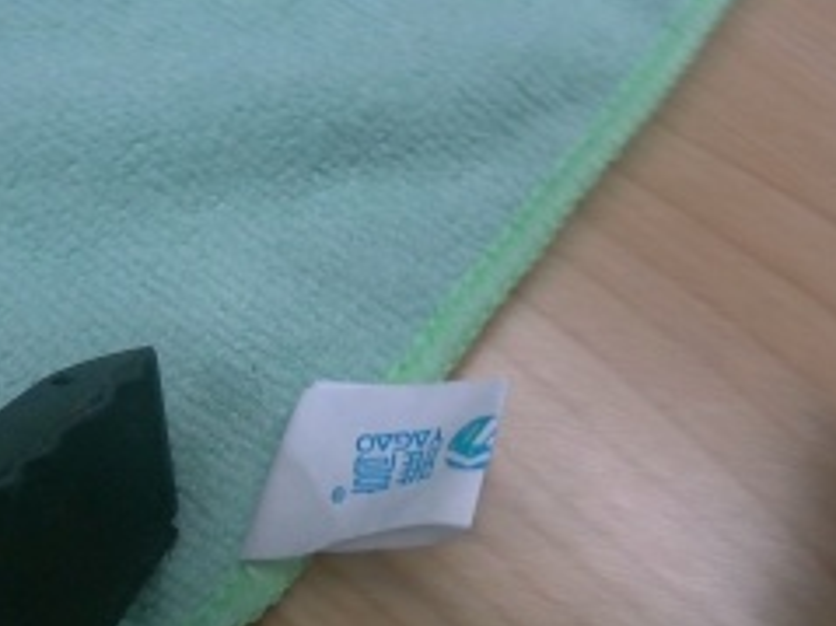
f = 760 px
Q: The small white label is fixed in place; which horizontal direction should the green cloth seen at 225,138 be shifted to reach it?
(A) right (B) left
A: A
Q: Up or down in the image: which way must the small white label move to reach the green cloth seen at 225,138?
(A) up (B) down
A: A
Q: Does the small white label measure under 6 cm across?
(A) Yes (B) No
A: A
